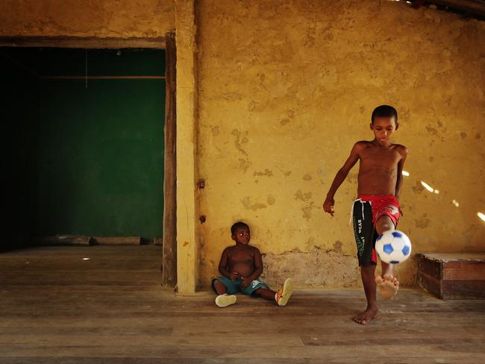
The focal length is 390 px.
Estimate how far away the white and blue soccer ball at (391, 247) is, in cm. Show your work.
Endpoints: (375, 247), (411, 247)
Physical span ≈ 22.7 cm
Span in pixels = 411 − 375 = 36 px
Depth = focal length × physical span / span in pixels = 390 × 22.7 / 36 = 245.9 cm
